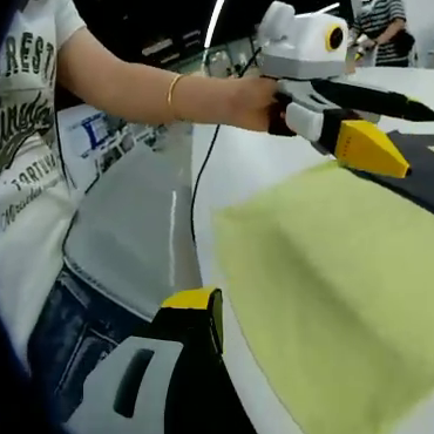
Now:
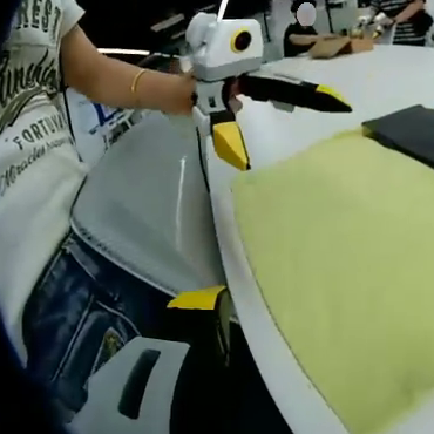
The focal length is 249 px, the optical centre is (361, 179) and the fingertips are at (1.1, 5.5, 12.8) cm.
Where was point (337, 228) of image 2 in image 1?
[309, 261]
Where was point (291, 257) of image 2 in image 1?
[266, 291]
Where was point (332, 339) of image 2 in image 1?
[305, 370]
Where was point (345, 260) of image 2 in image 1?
[316, 294]
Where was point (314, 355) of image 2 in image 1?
[289, 385]
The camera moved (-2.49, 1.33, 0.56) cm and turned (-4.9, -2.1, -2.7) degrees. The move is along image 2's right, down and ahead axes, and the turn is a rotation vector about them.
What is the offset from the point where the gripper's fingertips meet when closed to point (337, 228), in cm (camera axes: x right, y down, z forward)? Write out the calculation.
In image 1: (309, 261)
Lens distortion: too large to triangulate
Estimated depth ≈ 25.5 cm
Right of the camera = (x - centre x) · depth / focal length = (337 - 361) · 25.5 / 249 = -2.5 cm
Down from the camera = (y - centre y) · depth / focal length = (228 - 179) · 25.5 / 249 = 5.0 cm
Offset = (right, down, depth) - fingertips = (-2.5, 5.0, 25.5) - (1.1, 5.5, 12.8) = (-3.6, -0.5, 12.7) cm
Between the fingers? no
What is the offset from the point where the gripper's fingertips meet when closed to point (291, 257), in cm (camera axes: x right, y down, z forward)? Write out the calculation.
In image 1: (266, 291)
Lens distortion: too large to triangulate
Estimated depth ≈ 22.9 cm
Right of the camera ≈ -6.8 cm
Down from the camera ≈ 7.6 cm
Offset = (right, down, depth) - fingertips = (-6.8, 7.6, 22.9) - (1.1, 5.5, 12.8) = (-7.9, 2.1, 10.1) cm
Between the fingers? no
